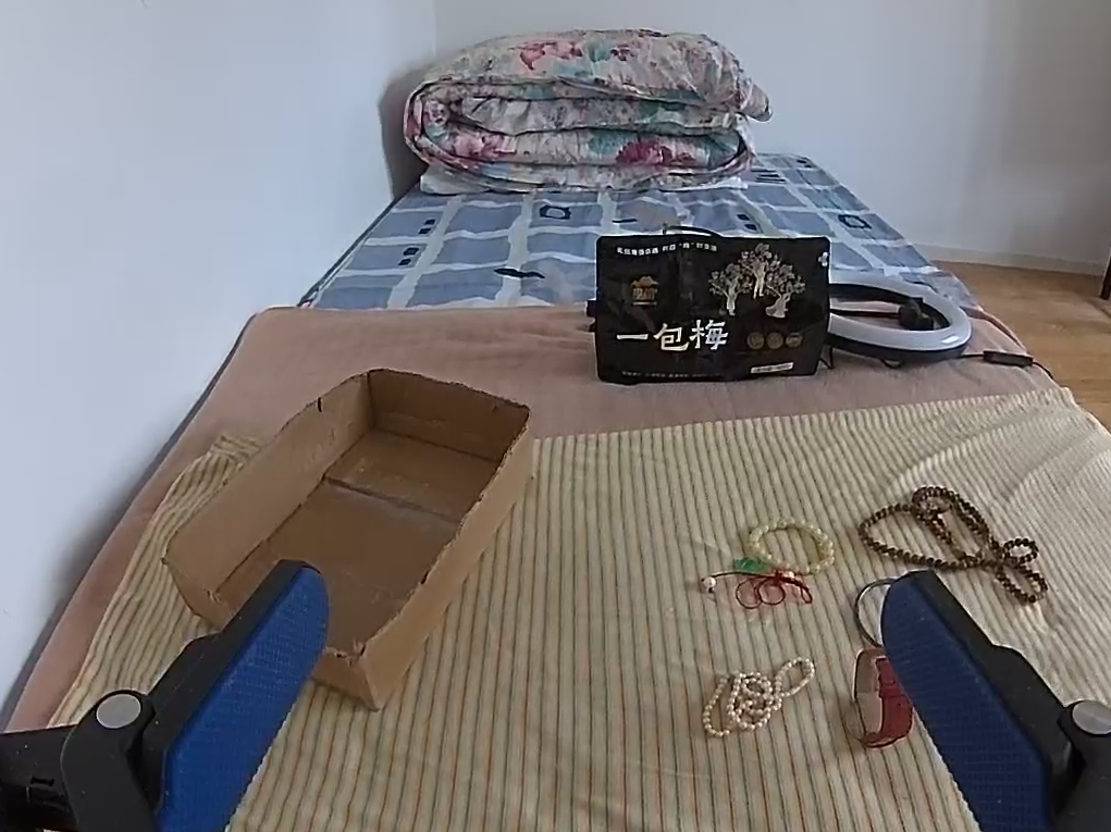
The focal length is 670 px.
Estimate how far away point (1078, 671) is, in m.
0.34
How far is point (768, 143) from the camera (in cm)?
178.2
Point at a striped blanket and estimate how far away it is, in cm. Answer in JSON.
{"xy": [538, 820], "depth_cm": 30.0}
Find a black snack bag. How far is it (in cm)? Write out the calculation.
Location: (682, 305)
Opposite edges: (591, 309), (828, 304)
Size in the image = √((828 − 591)² + (309 − 304)²) = 237 px
Physical size ≈ 24.2 cm
Distance = focal length × physical size ÷ size in the image = 670 × 24.2 ÷ 237 = 68.4 cm
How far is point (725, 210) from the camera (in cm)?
125.2
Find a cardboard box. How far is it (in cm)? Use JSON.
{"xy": [386, 486], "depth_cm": 51.7}
